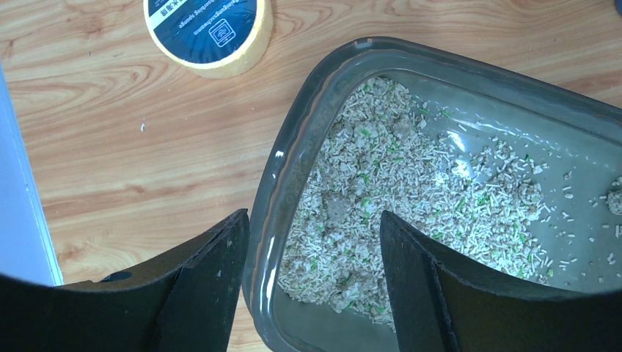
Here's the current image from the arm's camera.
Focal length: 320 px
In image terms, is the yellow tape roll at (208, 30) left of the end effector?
Yes.
